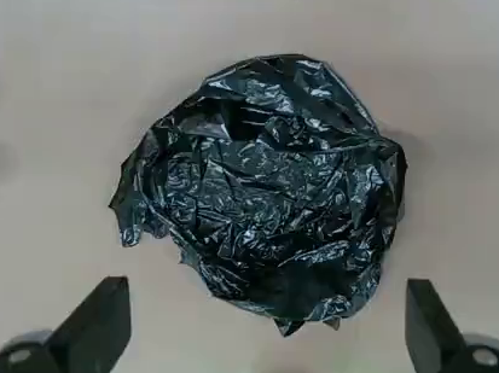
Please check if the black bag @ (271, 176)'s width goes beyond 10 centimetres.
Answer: Yes.
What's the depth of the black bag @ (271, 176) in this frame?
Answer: Around 0.640 metres.
